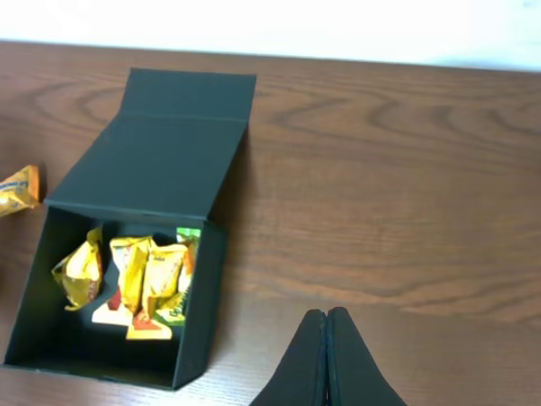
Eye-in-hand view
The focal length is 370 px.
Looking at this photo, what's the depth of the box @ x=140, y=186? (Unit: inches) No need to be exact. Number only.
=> 18
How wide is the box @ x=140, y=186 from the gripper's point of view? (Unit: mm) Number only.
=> 211
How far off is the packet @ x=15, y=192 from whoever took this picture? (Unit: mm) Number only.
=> 489
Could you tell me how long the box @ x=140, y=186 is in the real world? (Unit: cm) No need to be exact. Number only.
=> 43
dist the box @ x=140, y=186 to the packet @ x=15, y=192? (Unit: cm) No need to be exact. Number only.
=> 19
